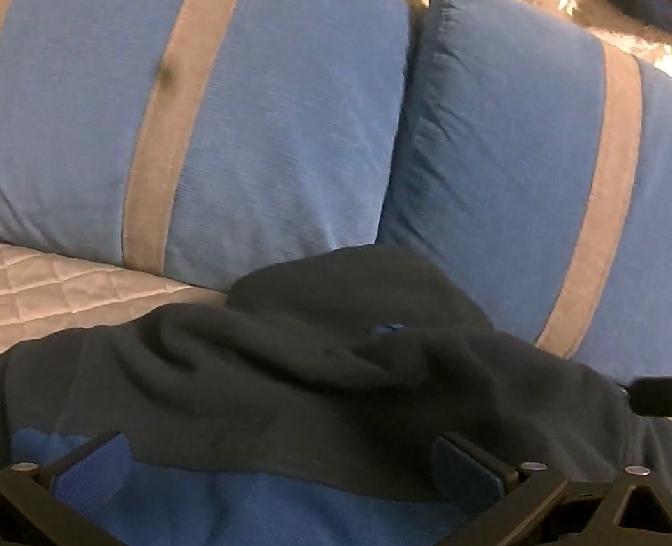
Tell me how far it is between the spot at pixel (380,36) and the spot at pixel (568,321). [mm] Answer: 306 millimetres
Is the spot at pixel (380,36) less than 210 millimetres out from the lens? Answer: no
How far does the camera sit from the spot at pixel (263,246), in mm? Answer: 372 millimetres
